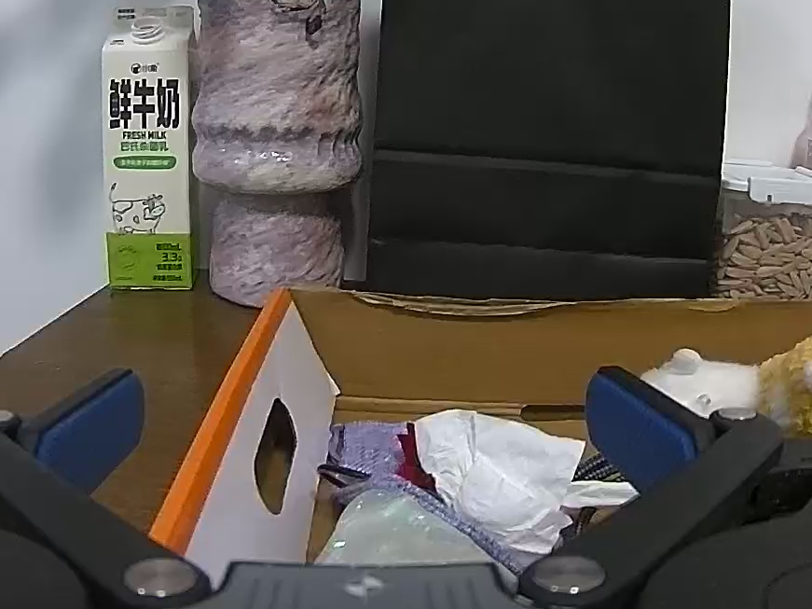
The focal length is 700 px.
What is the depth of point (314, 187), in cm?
51.4
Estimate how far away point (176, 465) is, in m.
0.321
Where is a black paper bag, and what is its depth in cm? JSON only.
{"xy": [556, 30], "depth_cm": 47.4}
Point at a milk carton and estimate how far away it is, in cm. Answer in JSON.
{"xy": [146, 59], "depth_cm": 53.5}
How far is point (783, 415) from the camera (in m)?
0.262
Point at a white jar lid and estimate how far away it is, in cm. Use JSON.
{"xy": [773, 186], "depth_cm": 45.9}
